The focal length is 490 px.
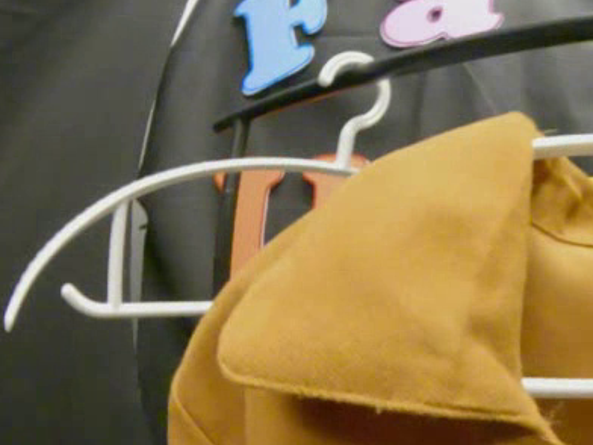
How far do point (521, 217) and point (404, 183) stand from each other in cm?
3.2

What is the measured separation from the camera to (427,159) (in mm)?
130

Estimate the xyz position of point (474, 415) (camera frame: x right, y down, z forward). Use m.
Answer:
(0.033, 0.043, 0.084)

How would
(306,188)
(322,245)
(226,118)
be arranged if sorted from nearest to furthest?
(322,245) → (226,118) → (306,188)

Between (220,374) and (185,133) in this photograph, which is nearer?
(220,374)

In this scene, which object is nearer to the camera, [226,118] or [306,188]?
[226,118]

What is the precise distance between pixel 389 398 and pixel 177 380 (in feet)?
0.289

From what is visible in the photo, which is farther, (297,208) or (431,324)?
(297,208)

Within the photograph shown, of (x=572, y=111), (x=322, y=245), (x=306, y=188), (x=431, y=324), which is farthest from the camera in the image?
(x=306, y=188)

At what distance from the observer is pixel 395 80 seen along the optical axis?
826mm

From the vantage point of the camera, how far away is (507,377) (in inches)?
3.48

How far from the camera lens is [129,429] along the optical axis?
891 millimetres

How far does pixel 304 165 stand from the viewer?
28.9 centimetres

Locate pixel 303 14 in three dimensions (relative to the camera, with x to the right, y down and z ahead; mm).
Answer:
(-34, -488, 947)

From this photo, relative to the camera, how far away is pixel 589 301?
12.8 cm

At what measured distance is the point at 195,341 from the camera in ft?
0.492

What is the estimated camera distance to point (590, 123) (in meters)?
0.631

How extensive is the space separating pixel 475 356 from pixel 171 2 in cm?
120.8

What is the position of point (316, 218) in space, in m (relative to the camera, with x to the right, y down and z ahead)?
(0.006, -0.001, 0.133)

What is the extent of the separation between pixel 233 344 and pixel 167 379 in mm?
943

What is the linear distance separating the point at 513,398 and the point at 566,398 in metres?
0.054

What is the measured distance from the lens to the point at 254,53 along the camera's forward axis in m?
0.982

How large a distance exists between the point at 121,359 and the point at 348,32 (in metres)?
0.826
